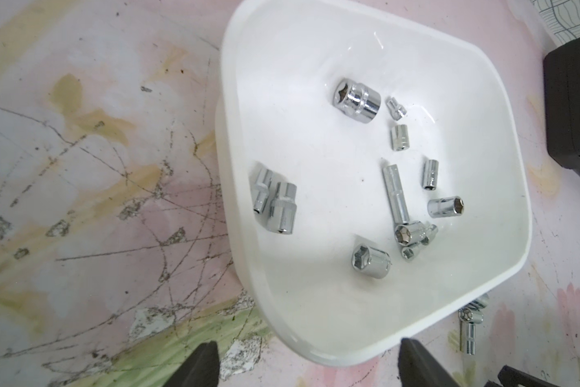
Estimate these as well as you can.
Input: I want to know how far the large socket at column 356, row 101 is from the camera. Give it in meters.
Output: 0.205m
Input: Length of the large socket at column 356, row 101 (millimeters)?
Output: 36mm
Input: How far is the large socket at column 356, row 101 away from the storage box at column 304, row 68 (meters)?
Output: 0.045m
